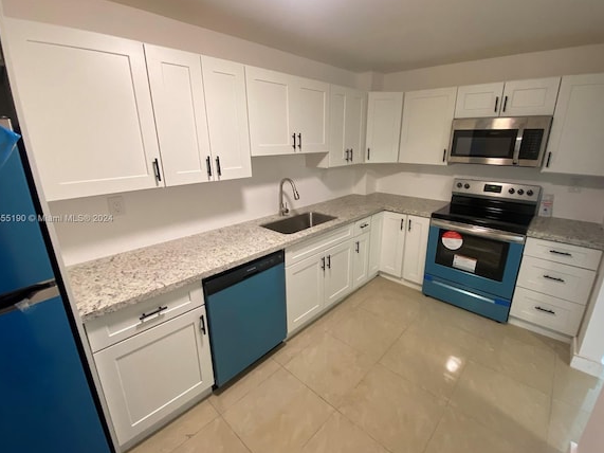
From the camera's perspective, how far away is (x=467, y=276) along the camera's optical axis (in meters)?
2.52

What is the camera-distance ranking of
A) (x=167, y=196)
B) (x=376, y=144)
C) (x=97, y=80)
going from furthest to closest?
(x=376, y=144)
(x=167, y=196)
(x=97, y=80)

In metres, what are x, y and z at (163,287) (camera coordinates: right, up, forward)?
(-0.69, -0.30, 1.41)

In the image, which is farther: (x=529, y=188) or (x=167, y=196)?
(x=529, y=188)

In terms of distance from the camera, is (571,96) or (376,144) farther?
(376,144)

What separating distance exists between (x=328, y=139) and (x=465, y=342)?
2147mm

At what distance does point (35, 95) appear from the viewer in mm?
1208

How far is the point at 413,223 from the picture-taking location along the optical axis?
2.82m

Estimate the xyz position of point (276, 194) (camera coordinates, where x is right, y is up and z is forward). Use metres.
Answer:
(-0.23, 0.32, 2.60)

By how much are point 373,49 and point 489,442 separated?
292 centimetres

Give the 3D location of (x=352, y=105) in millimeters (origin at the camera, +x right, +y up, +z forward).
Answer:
(527, 1241, 2696)

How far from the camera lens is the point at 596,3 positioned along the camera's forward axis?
4.58 ft

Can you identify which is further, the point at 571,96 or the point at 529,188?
the point at 529,188

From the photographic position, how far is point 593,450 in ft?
3.77

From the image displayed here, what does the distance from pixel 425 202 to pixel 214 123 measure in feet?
8.02

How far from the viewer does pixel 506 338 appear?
2.26 metres

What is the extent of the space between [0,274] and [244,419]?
1419 mm

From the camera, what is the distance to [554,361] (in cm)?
201

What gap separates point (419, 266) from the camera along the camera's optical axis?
2872 millimetres

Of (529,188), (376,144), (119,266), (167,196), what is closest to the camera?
(119,266)

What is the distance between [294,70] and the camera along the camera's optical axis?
98.5 inches

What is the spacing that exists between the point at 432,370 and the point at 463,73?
2.84m

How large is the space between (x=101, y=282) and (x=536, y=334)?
128 inches
